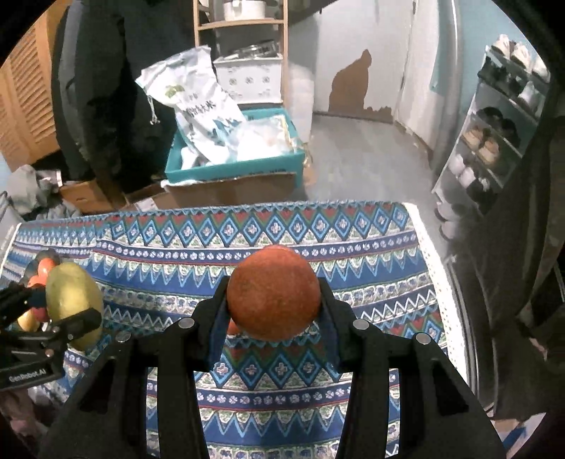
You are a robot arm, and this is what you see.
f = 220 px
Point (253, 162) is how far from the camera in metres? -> 0.492 metres.
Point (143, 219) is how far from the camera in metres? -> 0.343 metres.
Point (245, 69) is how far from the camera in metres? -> 0.551 metres.
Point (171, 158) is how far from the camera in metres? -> 0.508 metres.
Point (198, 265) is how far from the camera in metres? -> 0.315 metres.
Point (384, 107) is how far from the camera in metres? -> 1.385 metres.
